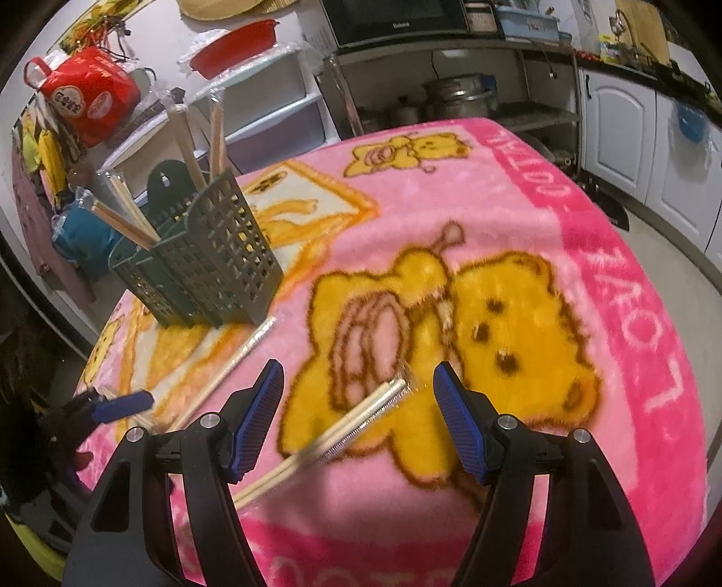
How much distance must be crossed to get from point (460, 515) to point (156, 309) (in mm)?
351

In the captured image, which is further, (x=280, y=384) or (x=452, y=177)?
(x=452, y=177)

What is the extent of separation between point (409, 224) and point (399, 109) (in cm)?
88.7

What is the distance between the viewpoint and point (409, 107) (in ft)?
2.805

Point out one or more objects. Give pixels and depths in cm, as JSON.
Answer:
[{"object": "basket", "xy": [211, 267], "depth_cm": 19.3}, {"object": "blanket", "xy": [586, 225], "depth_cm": 18.4}]

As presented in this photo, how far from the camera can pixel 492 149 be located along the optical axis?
33.9 cm

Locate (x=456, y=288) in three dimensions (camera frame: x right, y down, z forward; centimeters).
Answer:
(7.4, -0.7, 19.9)

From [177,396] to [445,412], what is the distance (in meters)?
0.237

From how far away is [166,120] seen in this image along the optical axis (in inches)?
20.04

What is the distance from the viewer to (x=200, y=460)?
5.8 centimetres

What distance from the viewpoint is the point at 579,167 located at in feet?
3.208

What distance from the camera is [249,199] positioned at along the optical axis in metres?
0.484

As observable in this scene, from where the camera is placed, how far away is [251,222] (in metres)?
0.229

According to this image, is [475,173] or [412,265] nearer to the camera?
[412,265]

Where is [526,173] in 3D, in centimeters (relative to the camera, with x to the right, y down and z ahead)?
(21.2, -15.5, 27.7)

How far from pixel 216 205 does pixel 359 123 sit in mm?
640

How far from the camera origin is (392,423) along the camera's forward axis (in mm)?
148

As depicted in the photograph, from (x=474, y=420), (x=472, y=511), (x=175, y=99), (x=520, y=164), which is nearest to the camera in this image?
(x=474, y=420)
